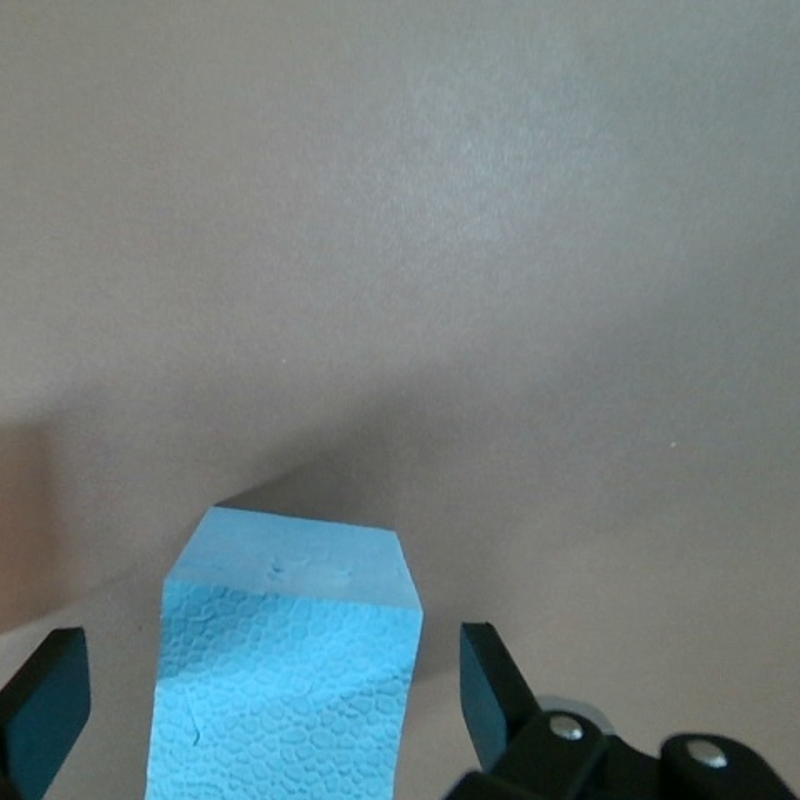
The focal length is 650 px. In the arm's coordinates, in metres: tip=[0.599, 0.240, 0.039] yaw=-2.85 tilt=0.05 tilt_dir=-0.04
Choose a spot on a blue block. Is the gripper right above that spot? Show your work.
Blue block: pixel (284, 669)
Going straight down, the gripper lands at: (274, 637)
Offset right in the picture: about 0.004 m
Offset up in the picture: about 0.003 m
Picture right, in the arm's axes = (cos(yaw), sin(yaw)) = (cos(-2.85), sin(-2.85)) = (-0.958, -0.287)
Picture up, in the arm's axes = (-sin(yaw), cos(yaw)) = (0.287, -0.958)
Move = offset right * picture right + offset up * picture up = 0.004 * (-0.958, -0.287) + 0.003 * (0.287, -0.958) = (-0.003, -0.004) m
Target = tip + move = (0.599, 0.240) + (-0.003, -0.004) = (0.596, 0.236) m
Distance to move = sqrt((-0.003)^2 + (-0.004)^2) = 0.005 m
Lined up (within 0.02 m)? 0.005 < 0.02, so yes
